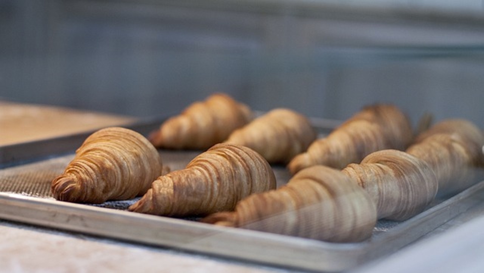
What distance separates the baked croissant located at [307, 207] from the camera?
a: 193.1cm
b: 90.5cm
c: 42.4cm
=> b
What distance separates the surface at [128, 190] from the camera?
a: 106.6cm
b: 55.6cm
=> a
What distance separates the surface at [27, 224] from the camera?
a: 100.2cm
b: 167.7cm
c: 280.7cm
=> a
